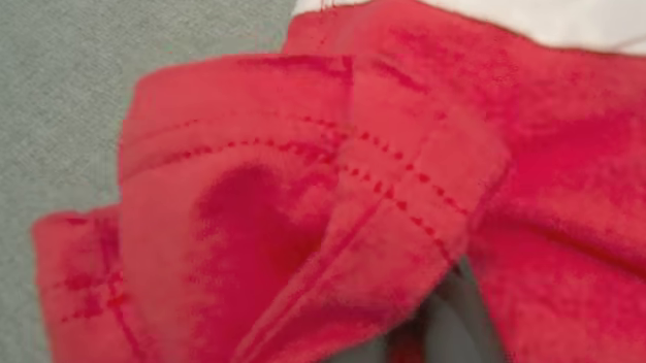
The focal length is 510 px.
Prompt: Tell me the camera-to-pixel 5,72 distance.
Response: 7.6 inches

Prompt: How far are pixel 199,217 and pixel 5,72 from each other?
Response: 6.2 inches

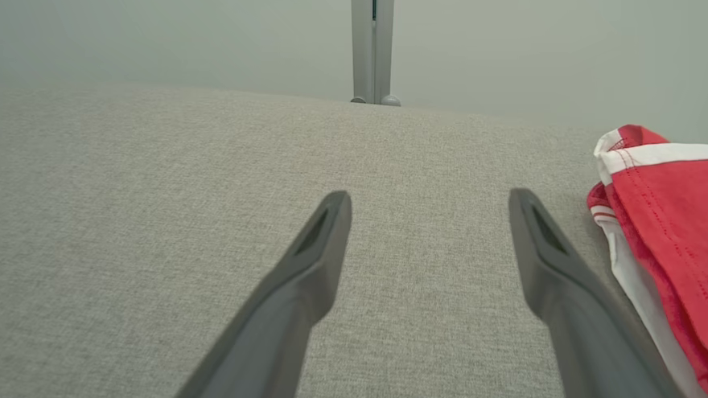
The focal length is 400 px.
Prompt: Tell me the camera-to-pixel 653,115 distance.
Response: 27.2 inches

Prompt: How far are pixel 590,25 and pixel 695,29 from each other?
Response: 7.3 inches

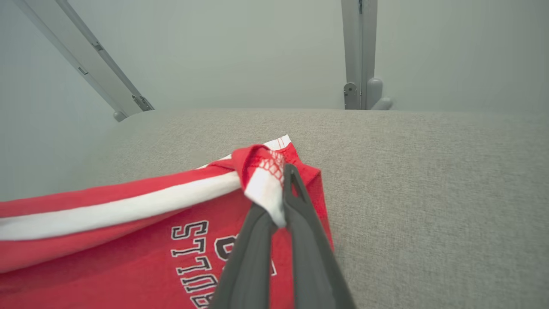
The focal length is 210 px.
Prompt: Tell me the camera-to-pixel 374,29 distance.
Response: 19.1 inches

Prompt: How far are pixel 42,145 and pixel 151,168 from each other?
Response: 29.6 inches

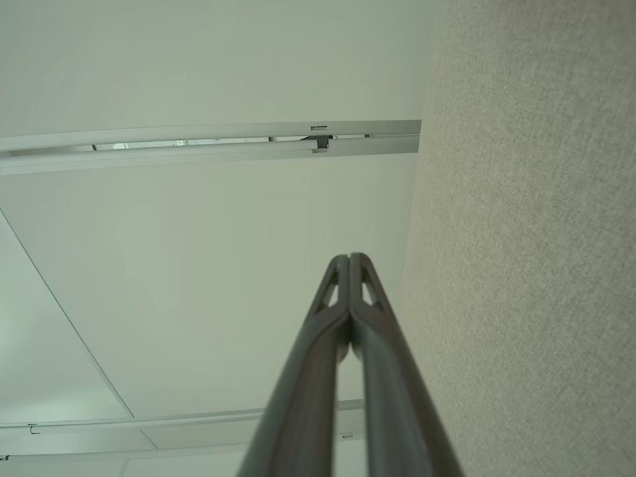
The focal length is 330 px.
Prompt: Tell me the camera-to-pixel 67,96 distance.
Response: 26.0 inches

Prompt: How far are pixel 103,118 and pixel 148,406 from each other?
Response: 38.3 inches

